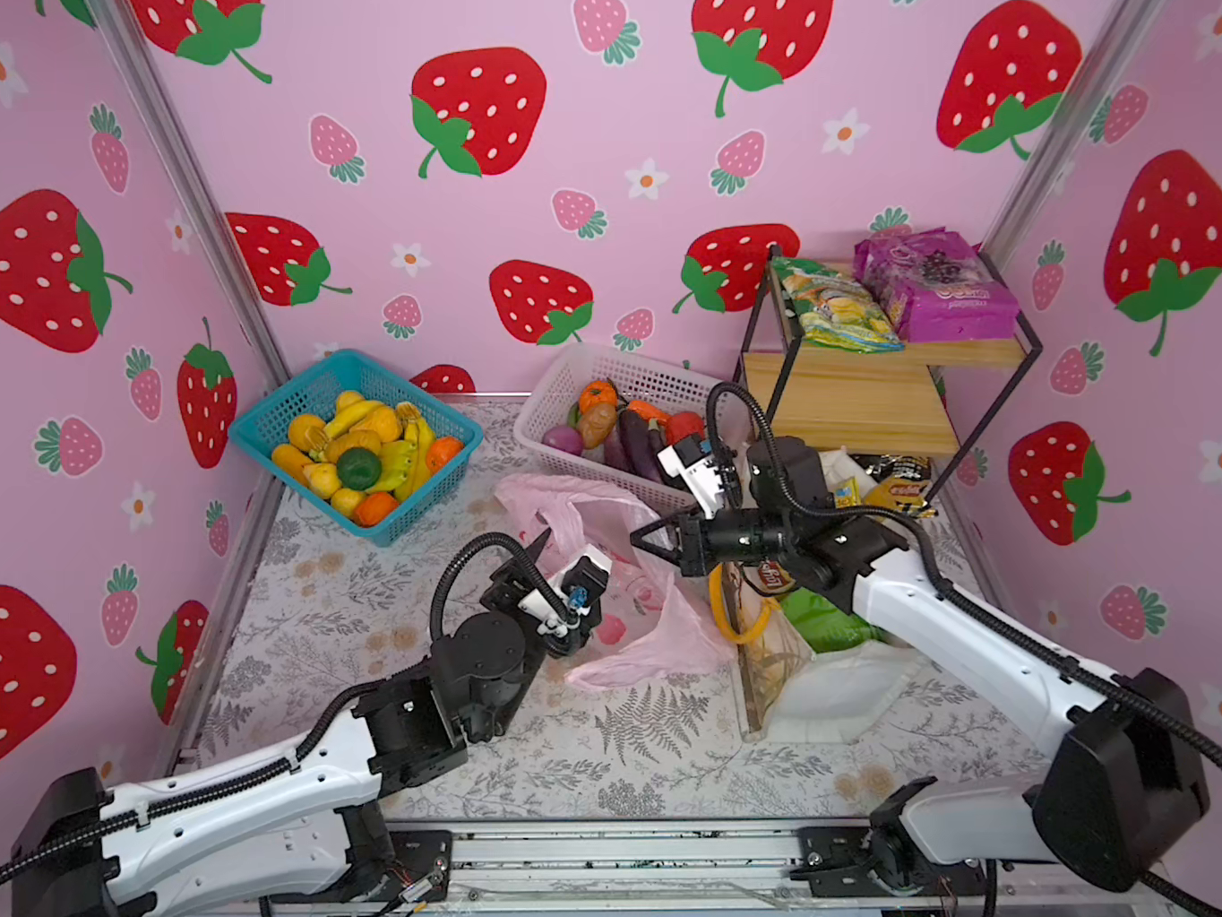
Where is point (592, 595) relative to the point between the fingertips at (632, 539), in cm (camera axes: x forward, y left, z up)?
-20.6, 5.3, -2.4
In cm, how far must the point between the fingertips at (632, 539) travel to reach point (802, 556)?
21.5
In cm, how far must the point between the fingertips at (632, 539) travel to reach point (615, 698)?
25.9
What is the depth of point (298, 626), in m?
0.953
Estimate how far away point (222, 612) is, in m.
1.013
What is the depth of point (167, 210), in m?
0.918
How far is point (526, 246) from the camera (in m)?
1.048
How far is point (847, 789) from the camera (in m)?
0.810
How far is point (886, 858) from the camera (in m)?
0.669
